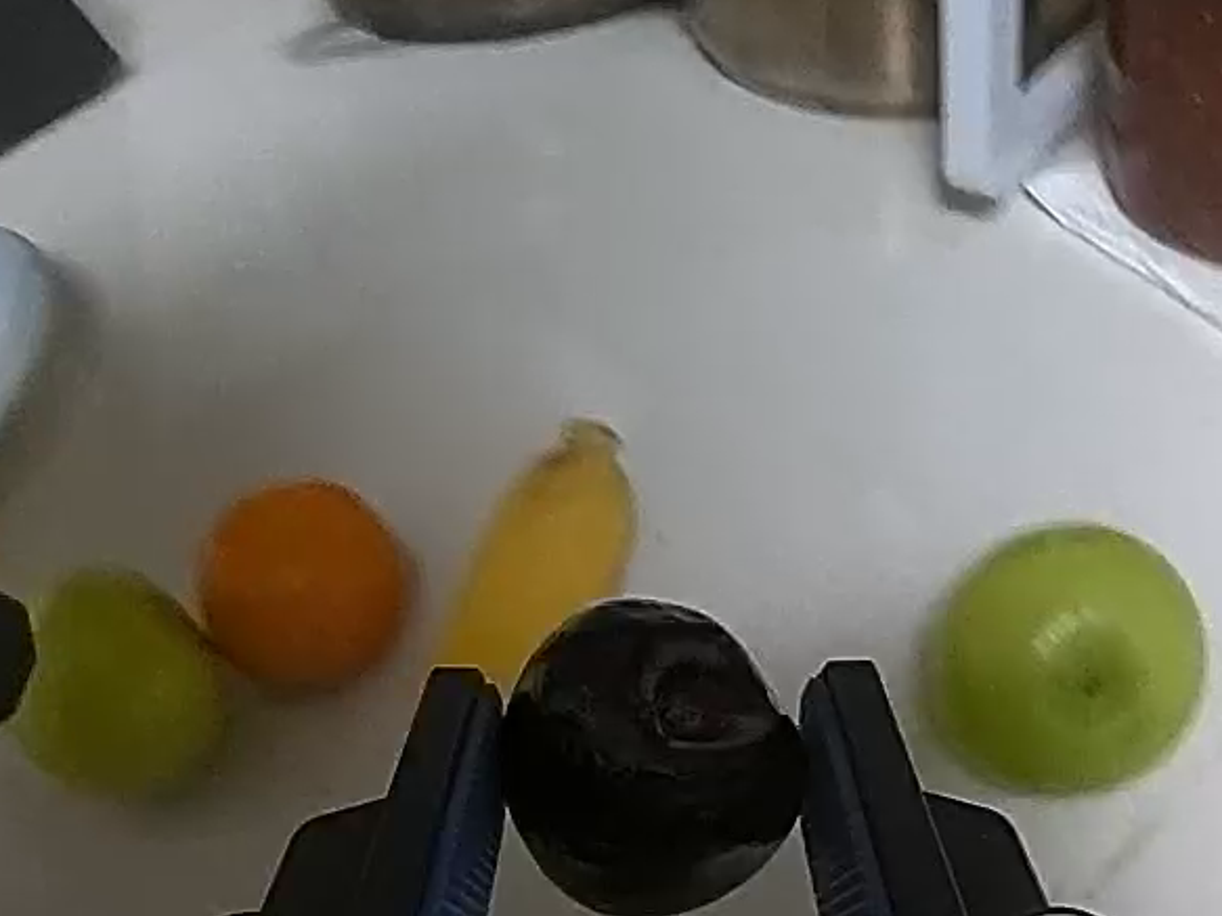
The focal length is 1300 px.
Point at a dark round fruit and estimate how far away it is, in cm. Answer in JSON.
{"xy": [646, 751], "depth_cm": 11.1}
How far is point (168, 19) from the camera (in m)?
0.58
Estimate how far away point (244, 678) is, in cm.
27.5
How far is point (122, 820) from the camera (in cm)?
24.7
